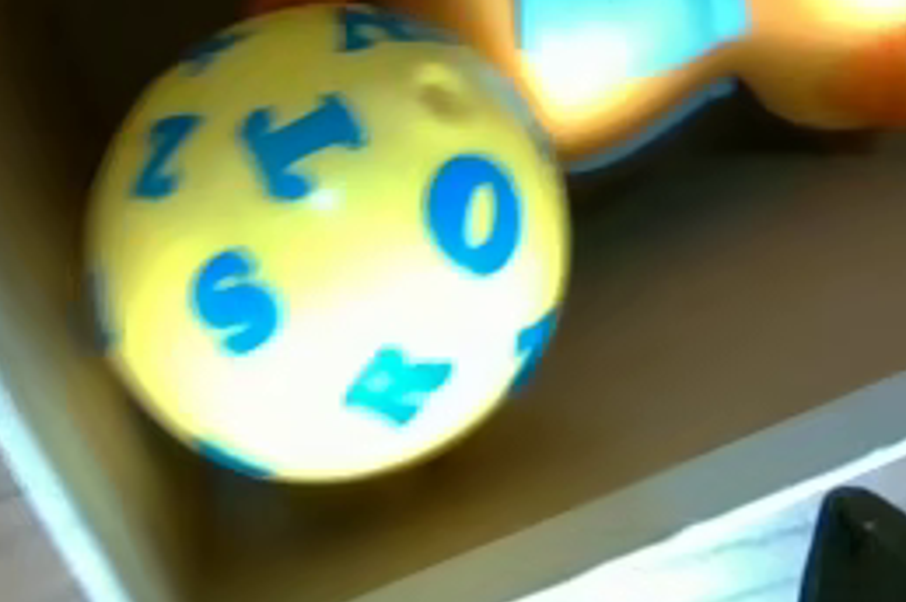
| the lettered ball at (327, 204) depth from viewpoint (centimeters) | 13.6 |
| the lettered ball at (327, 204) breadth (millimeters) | 62 |
